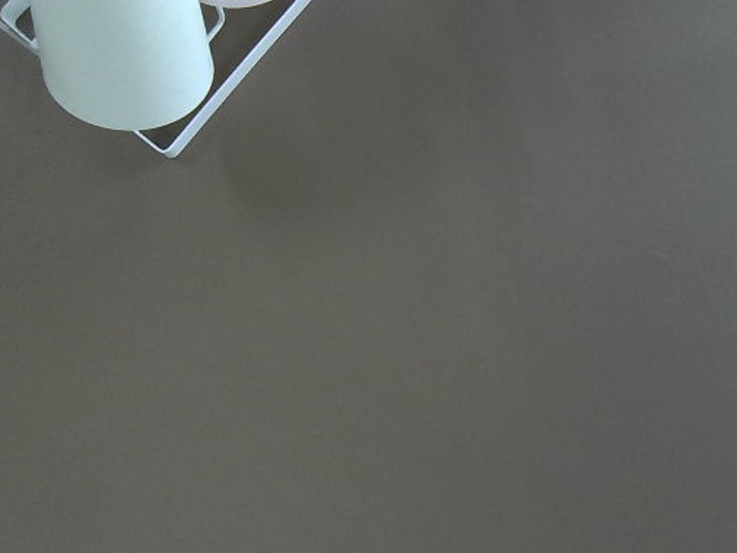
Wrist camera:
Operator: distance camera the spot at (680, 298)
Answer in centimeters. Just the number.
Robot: 39.9
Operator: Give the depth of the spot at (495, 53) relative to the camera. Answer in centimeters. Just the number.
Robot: 41.1
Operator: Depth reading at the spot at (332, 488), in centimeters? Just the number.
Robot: 39.9
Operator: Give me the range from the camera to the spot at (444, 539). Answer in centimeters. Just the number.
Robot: 39.5
